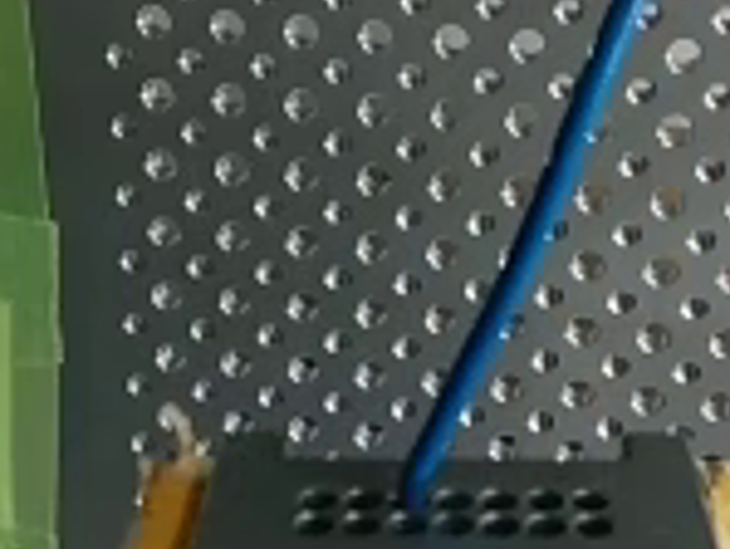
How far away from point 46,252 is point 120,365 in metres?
0.040

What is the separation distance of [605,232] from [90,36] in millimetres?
148

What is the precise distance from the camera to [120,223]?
1.382 ft

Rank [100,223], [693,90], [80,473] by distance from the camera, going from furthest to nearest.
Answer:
1. [80,473]
2. [100,223]
3. [693,90]

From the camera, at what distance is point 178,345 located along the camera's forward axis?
1.423 feet

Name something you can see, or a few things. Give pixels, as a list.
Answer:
- connector (458, 546)

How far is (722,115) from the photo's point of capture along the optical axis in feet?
1.246

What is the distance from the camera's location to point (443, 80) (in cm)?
38.9

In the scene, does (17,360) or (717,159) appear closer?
(717,159)

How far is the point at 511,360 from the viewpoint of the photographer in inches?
16.43

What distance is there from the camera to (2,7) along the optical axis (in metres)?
0.402

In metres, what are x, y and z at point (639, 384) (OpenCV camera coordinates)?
(0.078, 0.031, 0.414)

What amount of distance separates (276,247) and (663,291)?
0.356 feet

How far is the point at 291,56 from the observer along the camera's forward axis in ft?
1.291

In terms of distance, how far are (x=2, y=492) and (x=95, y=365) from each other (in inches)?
2.27

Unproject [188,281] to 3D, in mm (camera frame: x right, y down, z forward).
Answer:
(-50, 2, 425)

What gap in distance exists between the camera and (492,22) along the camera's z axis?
14.98 inches

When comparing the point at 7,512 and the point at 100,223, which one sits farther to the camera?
the point at 7,512
